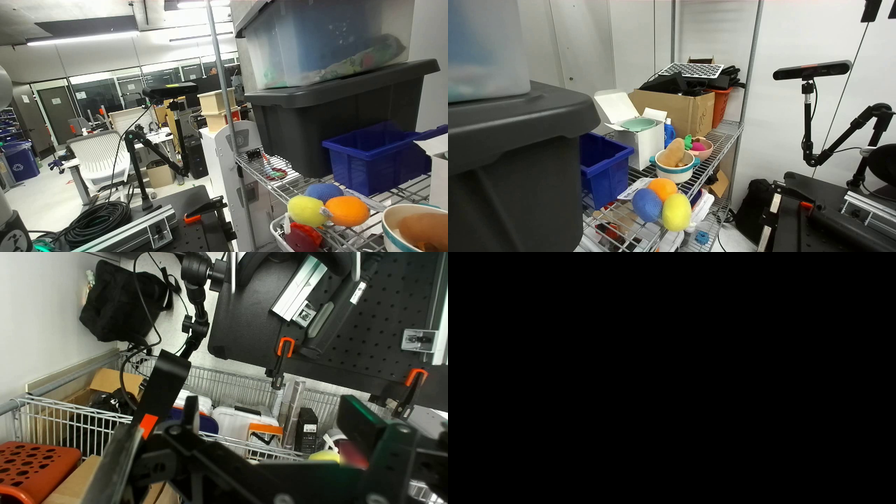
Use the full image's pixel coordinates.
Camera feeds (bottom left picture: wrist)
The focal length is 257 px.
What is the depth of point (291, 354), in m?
0.54
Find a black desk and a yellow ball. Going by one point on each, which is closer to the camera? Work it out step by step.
Black desk: pixel (241, 332), depth ≈ 54.7 cm
Yellow ball: pixel (323, 455), depth ≈ 61.7 cm
Depths: 54.7 < 61.7
Closer: black desk
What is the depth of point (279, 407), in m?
1.26
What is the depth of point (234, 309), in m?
0.53
